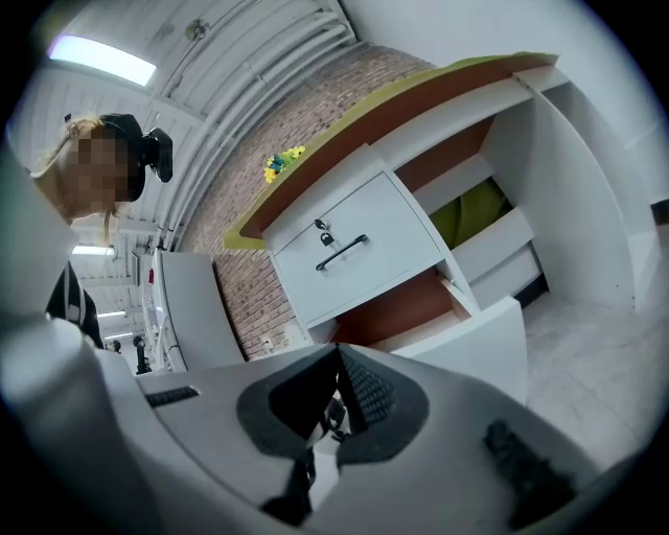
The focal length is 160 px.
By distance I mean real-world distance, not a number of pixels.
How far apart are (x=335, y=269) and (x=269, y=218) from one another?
20.5 centimetres

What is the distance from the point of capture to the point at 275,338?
1.098 m

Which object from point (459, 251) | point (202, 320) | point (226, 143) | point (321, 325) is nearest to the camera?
point (321, 325)

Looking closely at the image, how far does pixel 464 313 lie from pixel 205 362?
1.608 m

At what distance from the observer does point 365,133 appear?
0.795 feet

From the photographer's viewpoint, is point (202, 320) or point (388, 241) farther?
point (202, 320)

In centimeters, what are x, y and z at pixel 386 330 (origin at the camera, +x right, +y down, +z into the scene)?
(12.7, 16.6, 39.1)

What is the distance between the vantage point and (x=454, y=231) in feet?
1.996

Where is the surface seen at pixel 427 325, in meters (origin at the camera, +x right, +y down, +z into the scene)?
(0.218, 0.142, 0.346)

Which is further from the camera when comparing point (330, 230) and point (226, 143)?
point (226, 143)

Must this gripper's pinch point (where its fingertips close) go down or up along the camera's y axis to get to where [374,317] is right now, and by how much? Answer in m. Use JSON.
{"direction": "down", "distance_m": 0.076}

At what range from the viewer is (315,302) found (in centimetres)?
31.8

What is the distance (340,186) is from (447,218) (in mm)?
591

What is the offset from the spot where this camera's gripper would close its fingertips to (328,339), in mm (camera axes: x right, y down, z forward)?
(-16, 122, 260)

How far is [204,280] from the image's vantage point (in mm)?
1234

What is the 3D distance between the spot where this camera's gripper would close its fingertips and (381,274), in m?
0.182

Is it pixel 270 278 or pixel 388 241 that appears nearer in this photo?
pixel 388 241

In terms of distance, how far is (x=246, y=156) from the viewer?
4.179 ft

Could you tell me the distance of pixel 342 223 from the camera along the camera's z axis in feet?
0.956

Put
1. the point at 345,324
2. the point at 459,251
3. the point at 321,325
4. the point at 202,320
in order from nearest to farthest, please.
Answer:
1. the point at 321,325
2. the point at 345,324
3. the point at 459,251
4. the point at 202,320

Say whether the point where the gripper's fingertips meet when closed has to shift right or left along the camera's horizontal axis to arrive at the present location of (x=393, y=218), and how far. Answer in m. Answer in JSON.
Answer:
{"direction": "right", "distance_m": 0.101}

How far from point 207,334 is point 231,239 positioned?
1.269 meters

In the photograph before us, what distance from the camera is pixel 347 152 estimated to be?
27.3 cm

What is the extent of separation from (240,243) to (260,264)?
86.2 centimetres

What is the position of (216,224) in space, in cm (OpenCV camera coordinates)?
(-133.6, -48.3, 145.5)

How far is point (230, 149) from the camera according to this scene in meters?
1.402

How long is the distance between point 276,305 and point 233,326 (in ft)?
2.343
